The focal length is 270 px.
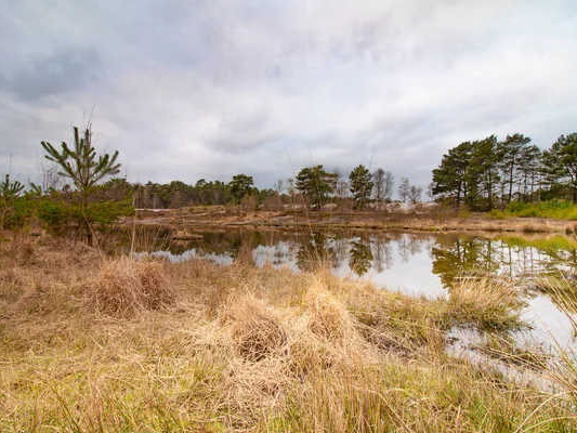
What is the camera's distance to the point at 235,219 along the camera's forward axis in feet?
130

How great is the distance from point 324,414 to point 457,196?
4804 centimetres

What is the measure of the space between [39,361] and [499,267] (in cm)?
1027

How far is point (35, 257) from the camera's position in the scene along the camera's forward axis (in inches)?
265

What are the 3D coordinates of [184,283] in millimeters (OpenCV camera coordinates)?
(-2075, 1335, 5398)

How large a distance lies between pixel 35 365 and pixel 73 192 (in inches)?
284

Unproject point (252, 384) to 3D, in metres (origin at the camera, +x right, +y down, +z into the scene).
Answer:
(-0.28, 1.30, 2.09)

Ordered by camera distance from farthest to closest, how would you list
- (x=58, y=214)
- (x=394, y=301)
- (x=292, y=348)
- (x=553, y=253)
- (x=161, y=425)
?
(x=553, y=253), (x=58, y=214), (x=394, y=301), (x=292, y=348), (x=161, y=425)

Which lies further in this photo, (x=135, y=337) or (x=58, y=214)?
(x=58, y=214)

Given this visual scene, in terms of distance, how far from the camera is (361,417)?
52.8 inches

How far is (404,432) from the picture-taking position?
4.56 ft

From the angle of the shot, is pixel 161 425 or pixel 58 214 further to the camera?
pixel 58 214

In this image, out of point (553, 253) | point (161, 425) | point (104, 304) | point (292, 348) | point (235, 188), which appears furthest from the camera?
point (235, 188)

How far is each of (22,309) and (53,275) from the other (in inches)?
65.9

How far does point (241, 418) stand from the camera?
1.74 m

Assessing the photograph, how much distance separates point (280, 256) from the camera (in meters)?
10.9

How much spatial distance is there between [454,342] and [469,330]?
1.98ft

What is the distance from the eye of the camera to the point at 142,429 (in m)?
1.51

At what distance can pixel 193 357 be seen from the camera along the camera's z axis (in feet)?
7.74

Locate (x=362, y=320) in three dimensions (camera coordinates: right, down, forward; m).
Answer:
(1.03, 1.47, 3.82)

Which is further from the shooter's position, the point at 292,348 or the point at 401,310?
the point at 401,310

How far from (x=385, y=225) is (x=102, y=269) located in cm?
2502

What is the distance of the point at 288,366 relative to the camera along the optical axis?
231 centimetres
